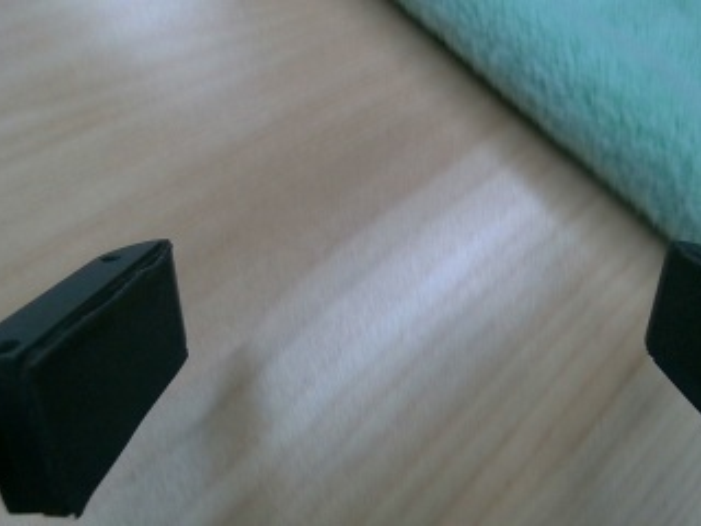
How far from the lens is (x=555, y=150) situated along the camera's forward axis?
5.68 inches

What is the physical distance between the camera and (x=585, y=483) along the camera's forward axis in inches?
4.04

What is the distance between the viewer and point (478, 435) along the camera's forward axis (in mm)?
108

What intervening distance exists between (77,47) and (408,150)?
121 mm

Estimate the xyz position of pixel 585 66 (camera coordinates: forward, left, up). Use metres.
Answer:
(0.141, -0.073, 0.061)

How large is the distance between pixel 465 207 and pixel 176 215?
3.25 inches

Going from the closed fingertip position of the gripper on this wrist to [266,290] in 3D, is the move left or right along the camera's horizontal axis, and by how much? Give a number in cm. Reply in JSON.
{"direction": "left", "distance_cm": 3.5}

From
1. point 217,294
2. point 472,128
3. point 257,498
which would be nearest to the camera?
point 257,498

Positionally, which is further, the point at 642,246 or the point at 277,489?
the point at 642,246

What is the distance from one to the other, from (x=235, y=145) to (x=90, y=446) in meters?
0.10

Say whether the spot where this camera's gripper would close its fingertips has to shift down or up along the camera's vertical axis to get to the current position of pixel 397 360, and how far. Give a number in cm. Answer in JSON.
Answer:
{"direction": "down", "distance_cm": 2.9}

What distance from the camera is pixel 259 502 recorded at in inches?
4.12

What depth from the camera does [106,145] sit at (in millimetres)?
151

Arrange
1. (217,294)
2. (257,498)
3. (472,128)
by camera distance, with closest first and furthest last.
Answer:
(257,498) → (217,294) → (472,128)

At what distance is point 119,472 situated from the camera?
0.11 metres

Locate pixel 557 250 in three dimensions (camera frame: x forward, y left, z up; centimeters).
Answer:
(12.8, -5.8, 0.3)

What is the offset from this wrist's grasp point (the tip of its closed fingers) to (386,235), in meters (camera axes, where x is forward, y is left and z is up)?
(0.026, 0.003, 0.003)

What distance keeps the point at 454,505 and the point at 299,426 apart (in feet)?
0.13

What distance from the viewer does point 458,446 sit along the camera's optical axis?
108 mm

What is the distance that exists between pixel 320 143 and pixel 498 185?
0.06m

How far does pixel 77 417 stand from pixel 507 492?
0.282 feet

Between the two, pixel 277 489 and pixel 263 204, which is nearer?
pixel 277 489

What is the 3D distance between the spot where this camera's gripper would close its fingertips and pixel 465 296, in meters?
0.03

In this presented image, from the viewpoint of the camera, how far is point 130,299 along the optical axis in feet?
0.24

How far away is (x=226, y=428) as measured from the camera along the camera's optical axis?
0.11 metres

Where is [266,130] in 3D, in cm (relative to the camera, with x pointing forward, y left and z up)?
(15.1, 2.6, 4.2)
